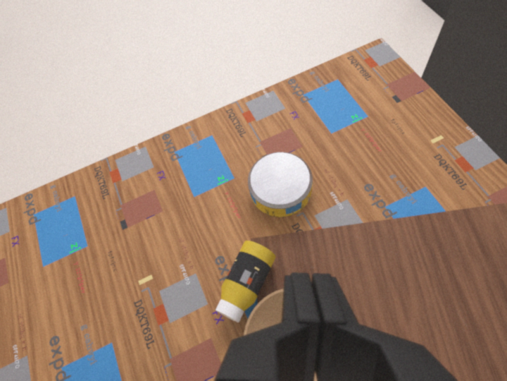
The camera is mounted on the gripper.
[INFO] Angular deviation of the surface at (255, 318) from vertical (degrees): 38 deg
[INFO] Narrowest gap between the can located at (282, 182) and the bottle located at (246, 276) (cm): 5.2 cm
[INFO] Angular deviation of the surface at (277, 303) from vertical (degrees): 44 deg
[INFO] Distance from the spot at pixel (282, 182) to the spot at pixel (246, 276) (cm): 13.1 cm
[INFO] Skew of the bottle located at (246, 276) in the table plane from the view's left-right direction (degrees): 64 deg
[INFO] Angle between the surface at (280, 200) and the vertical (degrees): 90 deg
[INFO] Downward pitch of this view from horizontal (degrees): 62 deg
